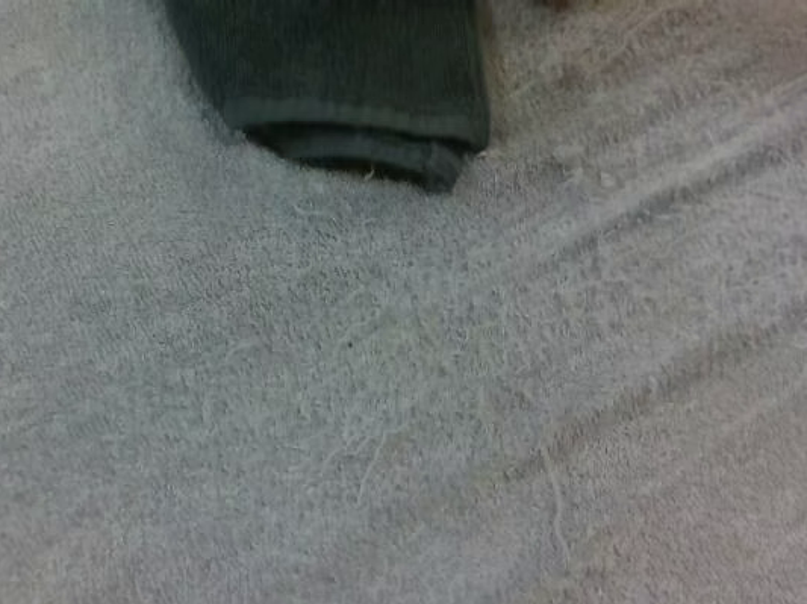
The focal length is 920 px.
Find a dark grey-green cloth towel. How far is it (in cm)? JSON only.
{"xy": [361, 84], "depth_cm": 39.5}
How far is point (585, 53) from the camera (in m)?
0.434
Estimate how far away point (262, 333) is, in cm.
36.3
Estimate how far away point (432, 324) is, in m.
0.374
